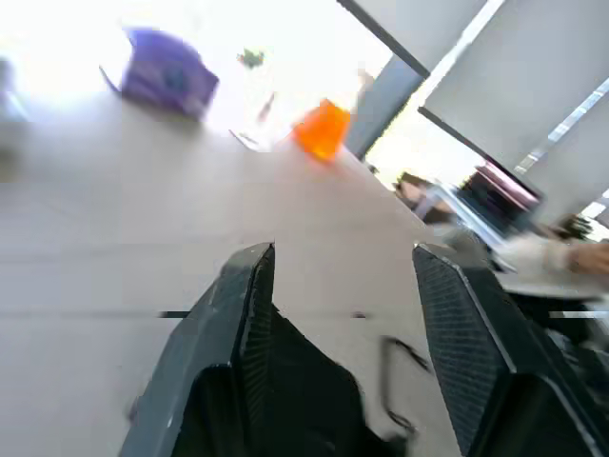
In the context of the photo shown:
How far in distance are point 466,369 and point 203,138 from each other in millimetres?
421

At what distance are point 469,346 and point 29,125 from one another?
31.6 centimetres

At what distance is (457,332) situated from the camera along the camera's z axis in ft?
0.248

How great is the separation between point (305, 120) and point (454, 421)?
0.615 m

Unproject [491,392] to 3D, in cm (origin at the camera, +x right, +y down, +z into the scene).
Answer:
(3.1, 2.7, 6.3)

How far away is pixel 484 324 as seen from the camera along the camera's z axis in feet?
0.212

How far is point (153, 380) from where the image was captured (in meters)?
0.063

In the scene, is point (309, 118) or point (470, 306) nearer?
point (470, 306)

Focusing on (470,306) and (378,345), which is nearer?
(470,306)

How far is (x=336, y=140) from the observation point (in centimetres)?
67.4

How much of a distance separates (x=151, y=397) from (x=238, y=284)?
0.025m

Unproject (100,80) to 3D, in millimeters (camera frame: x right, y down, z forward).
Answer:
(-215, -158, 393)

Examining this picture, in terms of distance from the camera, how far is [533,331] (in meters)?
0.063

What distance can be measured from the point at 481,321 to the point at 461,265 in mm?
15

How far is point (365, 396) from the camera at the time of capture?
257mm

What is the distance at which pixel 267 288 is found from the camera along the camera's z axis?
0.084 meters

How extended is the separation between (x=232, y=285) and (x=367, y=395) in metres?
0.219

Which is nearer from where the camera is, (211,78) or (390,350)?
(390,350)

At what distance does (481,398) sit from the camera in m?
0.065

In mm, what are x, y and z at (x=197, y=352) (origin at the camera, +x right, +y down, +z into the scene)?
(-18, 21, 63)

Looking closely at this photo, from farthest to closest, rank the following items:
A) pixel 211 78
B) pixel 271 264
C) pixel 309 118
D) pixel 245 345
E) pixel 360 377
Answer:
pixel 309 118 → pixel 211 78 → pixel 360 377 → pixel 271 264 → pixel 245 345

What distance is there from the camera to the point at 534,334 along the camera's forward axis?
0.205ft

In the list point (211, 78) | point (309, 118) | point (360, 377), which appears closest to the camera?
point (360, 377)
